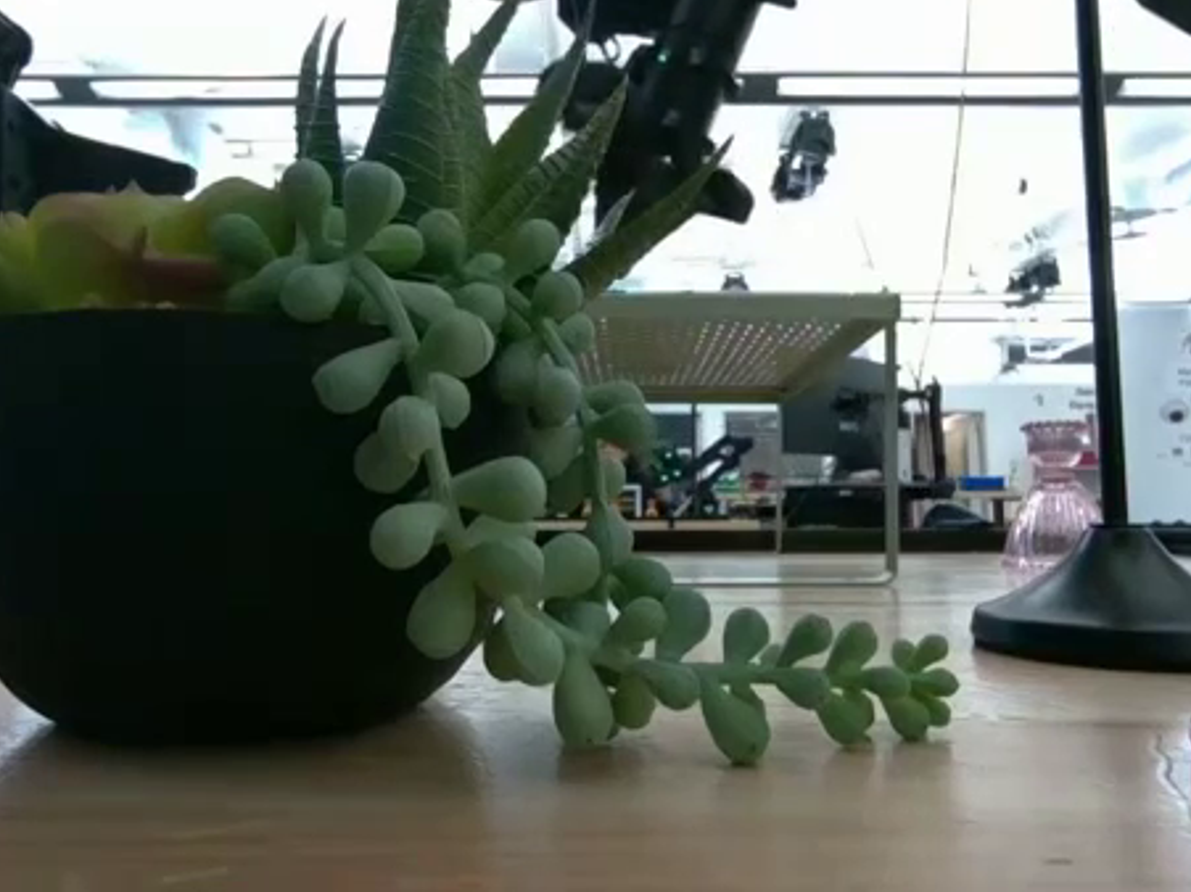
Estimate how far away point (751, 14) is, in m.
0.553
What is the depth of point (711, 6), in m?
0.539
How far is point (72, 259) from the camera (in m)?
0.454
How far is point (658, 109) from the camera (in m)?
0.543
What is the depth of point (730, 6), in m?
0.541
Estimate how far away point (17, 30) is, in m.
0.414
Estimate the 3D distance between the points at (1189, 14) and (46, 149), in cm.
58.4
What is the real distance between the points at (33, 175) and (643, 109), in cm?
31.2
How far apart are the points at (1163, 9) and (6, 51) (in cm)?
60.7
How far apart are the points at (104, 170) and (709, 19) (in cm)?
35.5
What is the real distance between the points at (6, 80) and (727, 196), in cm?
41.6
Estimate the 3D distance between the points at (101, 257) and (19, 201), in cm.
11.3
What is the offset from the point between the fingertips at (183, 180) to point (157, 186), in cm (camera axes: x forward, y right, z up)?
-0.9, -0.8, -0.5
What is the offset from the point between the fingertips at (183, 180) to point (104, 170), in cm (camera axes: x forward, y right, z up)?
-1.6, -2.8, 0.0
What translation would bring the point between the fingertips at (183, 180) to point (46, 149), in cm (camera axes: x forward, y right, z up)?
-2.0, -5.1, 0.9
